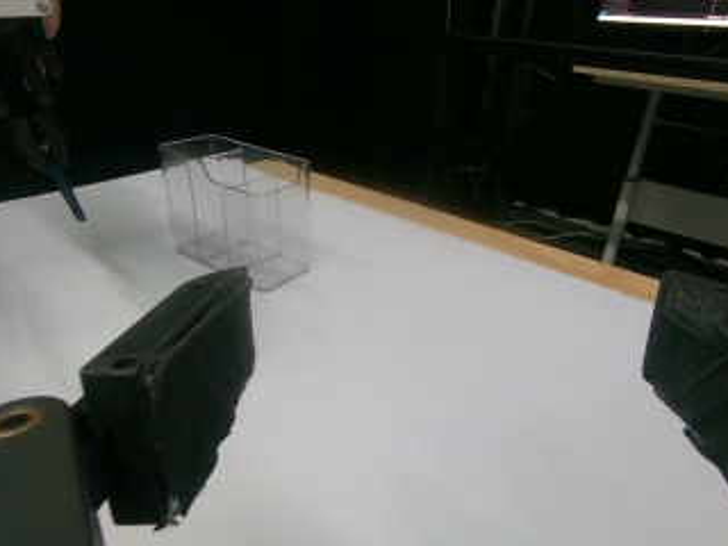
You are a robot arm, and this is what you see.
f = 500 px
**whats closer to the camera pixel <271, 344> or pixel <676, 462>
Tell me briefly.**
Pixel <676, 462>, it seems.

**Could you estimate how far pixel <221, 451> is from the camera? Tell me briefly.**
Close to 0.276 m.

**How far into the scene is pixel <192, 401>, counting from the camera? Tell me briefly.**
Looks like 0.076 m.

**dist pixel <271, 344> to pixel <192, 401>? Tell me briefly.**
Roughly 0.291 m in a straight line.

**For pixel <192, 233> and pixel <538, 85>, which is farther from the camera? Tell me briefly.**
Pixel <538, 85>, by depth.

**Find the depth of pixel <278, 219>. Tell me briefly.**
Roughly 0.405 m.

